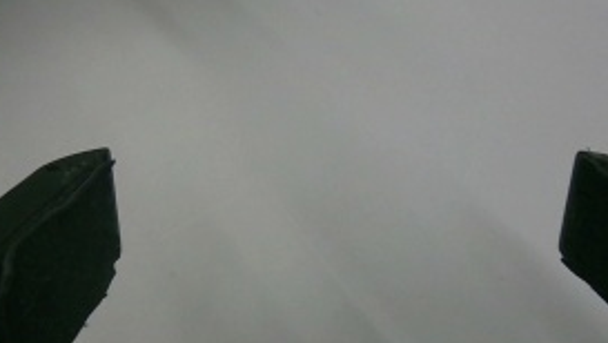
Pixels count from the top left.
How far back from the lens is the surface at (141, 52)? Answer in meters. Approx. 0.216 m.
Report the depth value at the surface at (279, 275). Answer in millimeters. Approx. 152 mm.
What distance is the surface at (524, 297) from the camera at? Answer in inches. Approx. 5.8 in.
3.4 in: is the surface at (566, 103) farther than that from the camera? Yep.
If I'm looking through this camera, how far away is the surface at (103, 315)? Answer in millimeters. Approx. 144 mm.
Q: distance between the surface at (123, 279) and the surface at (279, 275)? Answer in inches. Approx. 1.9 in.
